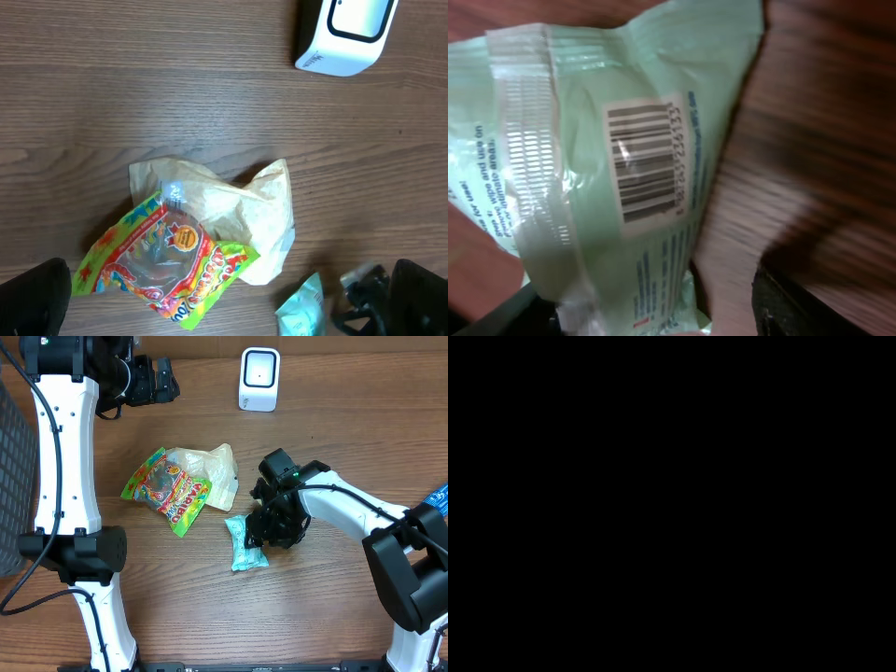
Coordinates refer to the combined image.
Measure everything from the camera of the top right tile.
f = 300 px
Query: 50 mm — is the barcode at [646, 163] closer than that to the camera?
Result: no
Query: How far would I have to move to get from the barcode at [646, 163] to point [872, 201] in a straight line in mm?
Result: 55
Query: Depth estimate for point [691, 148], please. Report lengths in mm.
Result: 65
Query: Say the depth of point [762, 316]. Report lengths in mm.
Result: 87
